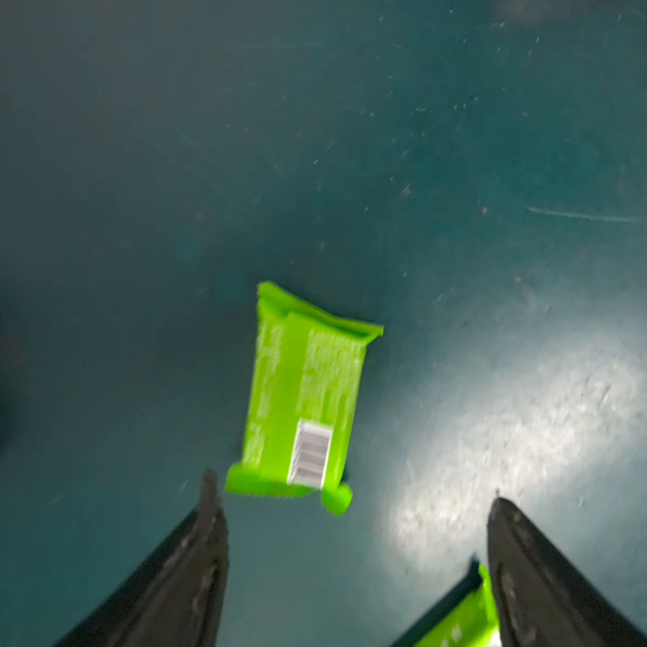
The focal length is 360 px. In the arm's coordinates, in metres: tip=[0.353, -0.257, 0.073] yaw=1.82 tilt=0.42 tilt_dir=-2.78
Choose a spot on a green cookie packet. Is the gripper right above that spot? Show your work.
Green cookie packet: pixel (311, 344)
Spot straight below the gripper: (365, 431)
Error right in the image ≈ -0.021 m
Error up in the image ≈ 0.036 m
Image right, in the arm's axes = (cos(yaw), sin(yaw)) = (cos(1.82), sin(1.82)) = (-0.247, 0.969)
Image up, in the arm's axes = (-sin(yaw), cos(yaw)) = (-0.969, -0.247)
Move = error right × image right + error up × image up = -0.021 × (-0.247, 0.969) + 0.036 × (-0.969, -0.247) = (-0.030, -0.029) m
New position = tip + move = (0.353, -0.257) + (-0.030, -0.029) = (0.323, -0.286) m
Length of the move = √((-0.030)² + (-0.029)²) = 0.042 m
Lined up (within 0.02 m)? 0.042 ≥ 0.02, so no
